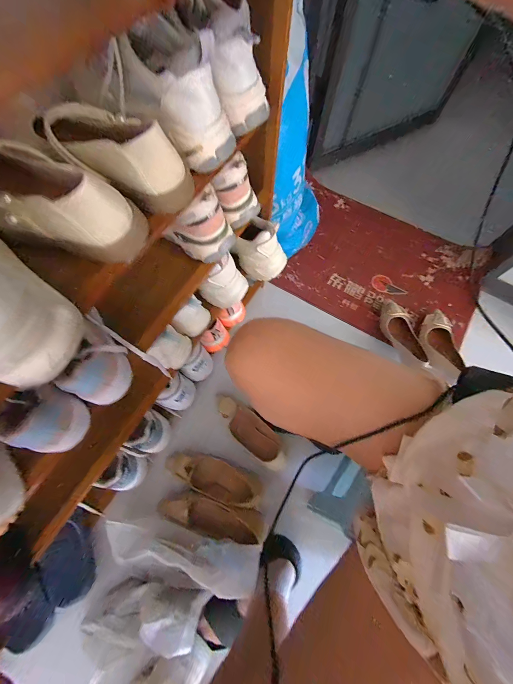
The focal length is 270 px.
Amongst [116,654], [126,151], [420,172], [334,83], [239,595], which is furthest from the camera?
[420,172]

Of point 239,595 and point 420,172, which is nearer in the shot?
point 239,595

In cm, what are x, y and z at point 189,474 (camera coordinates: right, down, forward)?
(-16.3, 32.3, 65.2)

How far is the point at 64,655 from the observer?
2.049 ft

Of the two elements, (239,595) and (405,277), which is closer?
(239,595)

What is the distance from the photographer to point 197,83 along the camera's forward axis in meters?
0.279

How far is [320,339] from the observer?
375 mm

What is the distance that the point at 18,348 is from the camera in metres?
0.201

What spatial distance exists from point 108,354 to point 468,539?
15.95 inches

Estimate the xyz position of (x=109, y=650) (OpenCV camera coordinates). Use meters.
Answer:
(-0.291, 0.612, 0.533)

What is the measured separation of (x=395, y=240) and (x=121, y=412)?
102.7cm

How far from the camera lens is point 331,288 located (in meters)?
0.886

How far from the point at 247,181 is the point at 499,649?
0.581 metres

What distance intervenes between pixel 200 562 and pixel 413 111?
1.327 m

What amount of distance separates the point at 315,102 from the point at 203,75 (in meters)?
0.840

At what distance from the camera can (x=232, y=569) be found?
0.501 m

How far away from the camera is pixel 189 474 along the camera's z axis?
65.3 cm

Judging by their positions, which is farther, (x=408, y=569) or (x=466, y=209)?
(x=466, y=209)

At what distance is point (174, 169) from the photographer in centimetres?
28.9

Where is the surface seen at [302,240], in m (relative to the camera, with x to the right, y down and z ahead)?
(0.146, -0.323, 0.855)

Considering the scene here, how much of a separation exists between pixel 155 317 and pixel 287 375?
0.292m

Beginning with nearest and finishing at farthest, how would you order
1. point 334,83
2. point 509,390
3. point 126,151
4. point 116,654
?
1. point 509,390
2. point 126,151
3. point 116,654
4. point 334,83

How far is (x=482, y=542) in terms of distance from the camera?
0.586 ft
